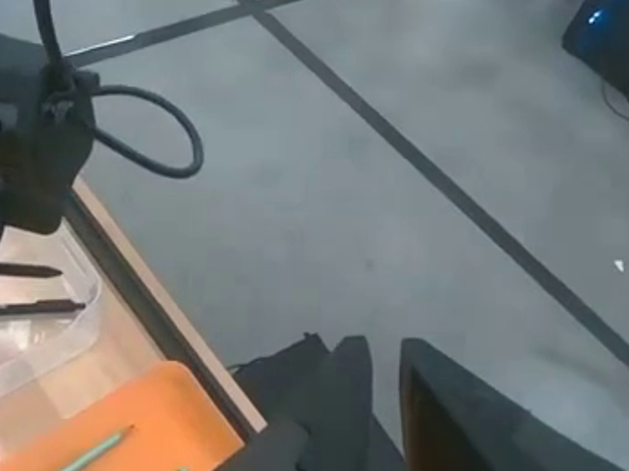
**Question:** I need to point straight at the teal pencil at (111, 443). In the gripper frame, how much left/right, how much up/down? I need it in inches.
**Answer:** 7.1 in left, then 9.4 in down.

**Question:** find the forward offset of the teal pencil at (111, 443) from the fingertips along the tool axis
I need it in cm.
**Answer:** 30.2 cm.

